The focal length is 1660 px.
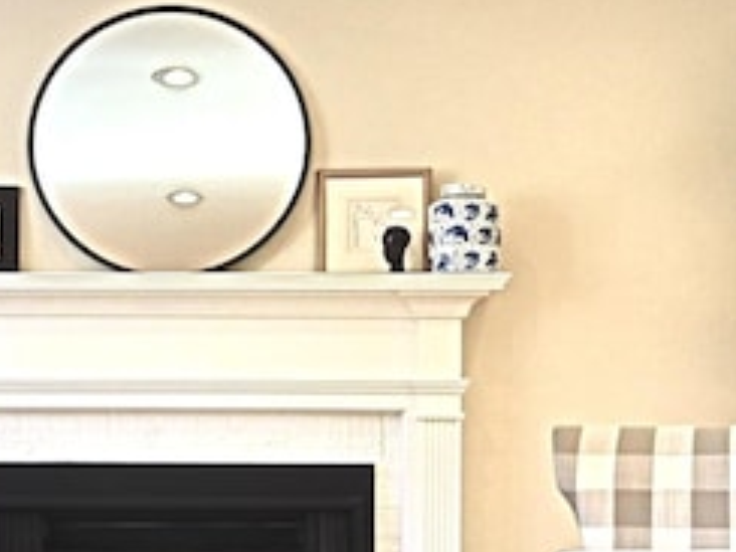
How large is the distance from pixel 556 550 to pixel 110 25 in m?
1.93

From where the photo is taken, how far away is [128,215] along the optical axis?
4587mm

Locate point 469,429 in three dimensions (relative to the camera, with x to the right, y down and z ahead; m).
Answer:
(0.28, 0.43, 4.71)

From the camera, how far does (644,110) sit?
4.85m

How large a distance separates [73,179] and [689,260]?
1736 mm

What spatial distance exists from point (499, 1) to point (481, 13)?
0.20ft

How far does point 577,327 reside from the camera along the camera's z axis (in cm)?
476

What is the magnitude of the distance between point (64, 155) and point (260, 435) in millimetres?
952

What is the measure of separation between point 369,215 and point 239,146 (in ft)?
1.34

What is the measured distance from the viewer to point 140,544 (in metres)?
4.53

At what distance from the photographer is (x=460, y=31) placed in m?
4.80

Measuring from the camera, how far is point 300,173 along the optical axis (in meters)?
4.66

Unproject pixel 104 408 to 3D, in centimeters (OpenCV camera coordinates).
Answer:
(-71, 36, 443)

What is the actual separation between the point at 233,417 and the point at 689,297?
52.4 inches

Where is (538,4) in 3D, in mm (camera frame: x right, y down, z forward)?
(469, -758, 4833)

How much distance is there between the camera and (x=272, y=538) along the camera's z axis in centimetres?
457

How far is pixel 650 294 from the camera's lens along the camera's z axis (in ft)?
15.8

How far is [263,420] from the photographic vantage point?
14.8 ft
